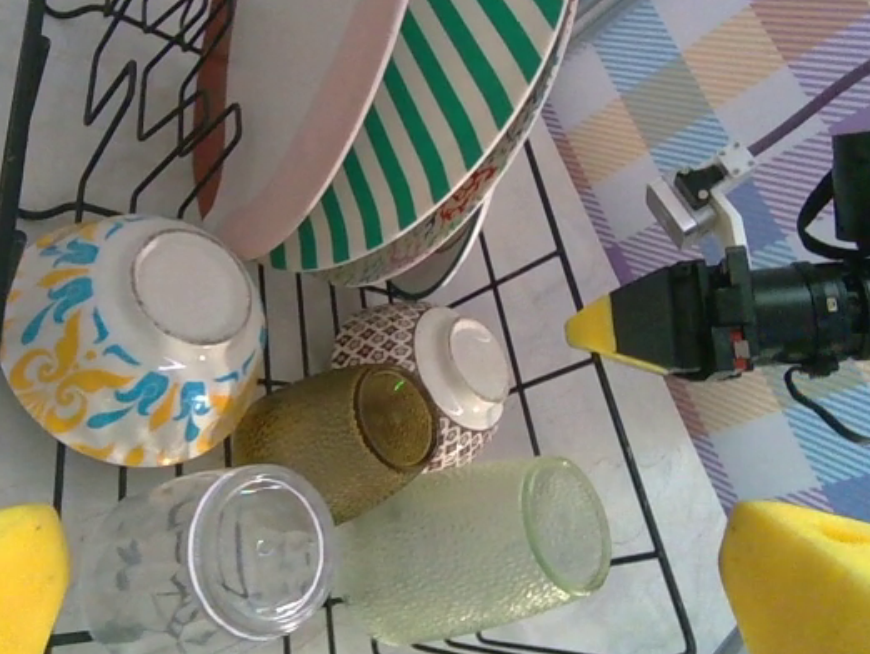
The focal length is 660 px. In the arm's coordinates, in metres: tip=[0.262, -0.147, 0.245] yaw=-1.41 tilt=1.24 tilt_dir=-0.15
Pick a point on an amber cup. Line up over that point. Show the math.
Amber cup: pixel (340, 441)
Where the gripper would land: below the picture
Gap right in the picture ≈ 0.088 m
Gap up in the picture ≈ 0.089 m
Picture right, in the arm's axes = (cos(yaw), sin(yaw)) = (cos(-1.41), sin(-1.41)) = (0.160, -0.987)
Picture up, in the arm's axes = (-sin(yaw), cos(yaw)) = (0.987, 0.160)
Move = gap right × picture right + gap up × picture up = 0.088 × (0.160, -0.987) + 0.089 × (0.987, 0.160) = (0.102, -0.073) m
New position = tip + move = (0.262, -0.147) + (0.102, -0.073) = (0.364, -0.220) m
Length of the move = √(0.102² + (-0.073)²) = 0.125 m
Lined up before moving (within 0.02 m)? 0.125 ≥ 0.02, so no
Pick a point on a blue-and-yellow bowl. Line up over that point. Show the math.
Blue-and-yellow bowl: pixel (132, 322)
Where the gripper would land: below the picture
Gap right in the picture ≈ -0.003 m
Gap up in the picture ≈ 0.114 m
Picture right, in the arm's axes = (cos(yaw), sin(yaw)) = (cos(-1.41), sin(-1.41)) = (0.160, -0.987)
Picture up, in the arm's axes = (-sin(yaw), cos(yaw)) = (0.987, 0.160)
Move = gap right × picture right + gap up × picture up = -0.003 × (0.160, -0.987) + 0.114 × (0.987, 0.160) = (0.112, 0.021) m
New position = tip + move = (0.262, -0.147) + (0.112, 0.021) = (0.374, -0.126) m
Length of the move = √(0.112² + 0.021²) = 0.114 m
Lined up before moving (within 0.02 m)? 0.114 ≥ 0.02, so no
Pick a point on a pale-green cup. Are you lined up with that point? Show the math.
Pale-green cup: pixel (480, 548)
Where the gripper would land: below the picture
Gap right in the picture ≈ 0.150 m
Gap up in the picture ≈ 0.054 m
Picture right, in the arm's axes = (cos(yaw), sin(yaw)) = (cos(-1.41), sin(-1.41)) = (0.160, -0.987)
Picture up, in the arm's axes = (-sin(yaw), cos(yaw)) = (0.987, 0.160)
Move = gap right × picture right + gap up × picture up = 0.150 × (0.160, -0.987) + 0.054 × (0.987, 0.160) = (0.077, -0.139) m
New position = tip + move = (0.262, -0.147) + (0.077, -0.139) = (0.339, -0.286) m
Length of the move = √(0.077² + (-0.139)²) = 0.159 m
Lined up (within 0.02 m)? 0.159 ≥ 0.02, so no
